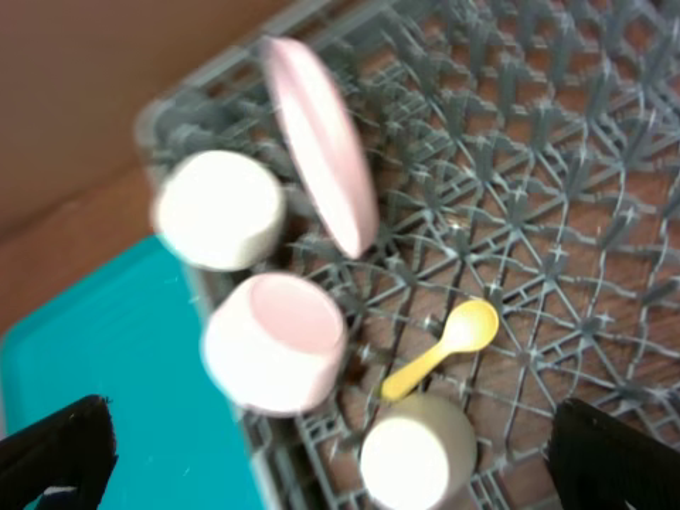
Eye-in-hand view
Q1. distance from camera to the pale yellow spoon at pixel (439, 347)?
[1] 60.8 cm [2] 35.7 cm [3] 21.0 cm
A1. 2

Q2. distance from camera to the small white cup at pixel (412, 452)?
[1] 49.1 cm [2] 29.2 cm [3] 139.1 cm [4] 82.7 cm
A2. 2

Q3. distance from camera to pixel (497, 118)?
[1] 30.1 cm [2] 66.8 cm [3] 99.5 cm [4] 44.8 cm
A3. 4

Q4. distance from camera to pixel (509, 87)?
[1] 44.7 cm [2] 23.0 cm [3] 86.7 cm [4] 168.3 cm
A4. 1

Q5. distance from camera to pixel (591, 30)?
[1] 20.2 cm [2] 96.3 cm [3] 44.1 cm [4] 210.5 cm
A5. 3

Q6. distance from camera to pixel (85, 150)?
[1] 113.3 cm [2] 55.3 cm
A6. 2

